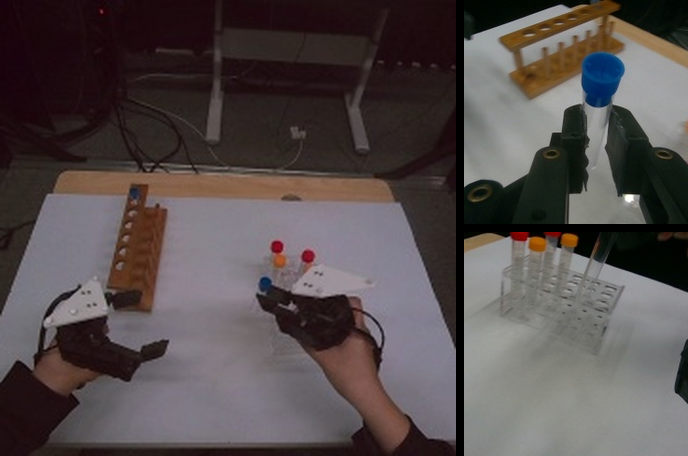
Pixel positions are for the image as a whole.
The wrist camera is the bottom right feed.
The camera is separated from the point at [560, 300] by 11.7 in.
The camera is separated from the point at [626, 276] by 21.9 in.
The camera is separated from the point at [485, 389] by 9.6 in.
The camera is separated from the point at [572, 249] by 12.5 in.
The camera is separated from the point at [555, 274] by 13.1 in.
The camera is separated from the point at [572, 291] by 12.2 in.
